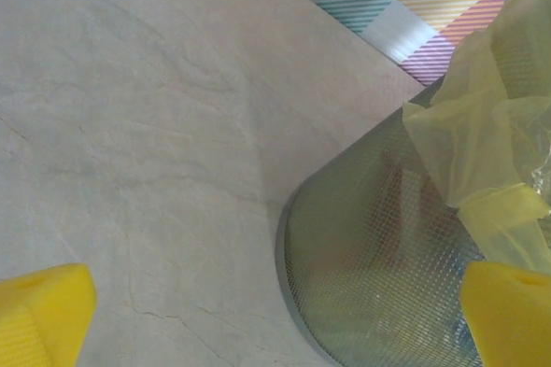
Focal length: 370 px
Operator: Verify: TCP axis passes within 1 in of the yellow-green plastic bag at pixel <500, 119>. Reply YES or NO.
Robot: NO
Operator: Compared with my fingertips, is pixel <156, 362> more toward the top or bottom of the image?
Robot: bottom
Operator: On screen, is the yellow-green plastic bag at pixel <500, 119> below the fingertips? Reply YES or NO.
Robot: NO
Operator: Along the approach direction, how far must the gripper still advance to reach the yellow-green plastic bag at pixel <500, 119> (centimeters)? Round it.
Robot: about 7 cm
